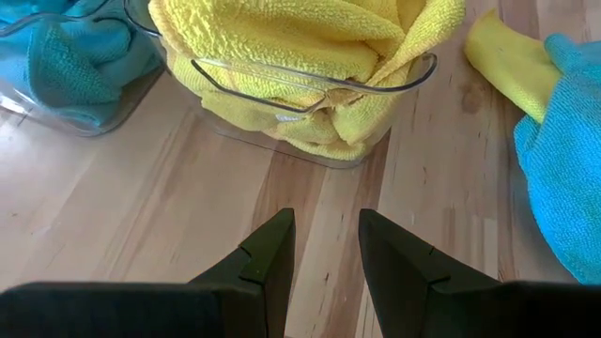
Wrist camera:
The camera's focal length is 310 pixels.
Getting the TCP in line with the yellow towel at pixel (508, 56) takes 17.4 centimeters to the right and 6.1 centimeters up.
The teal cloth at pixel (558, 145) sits 18.8 centimeters from the gripper's fingertips.
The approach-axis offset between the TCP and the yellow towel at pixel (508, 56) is 19.4 centimeters.
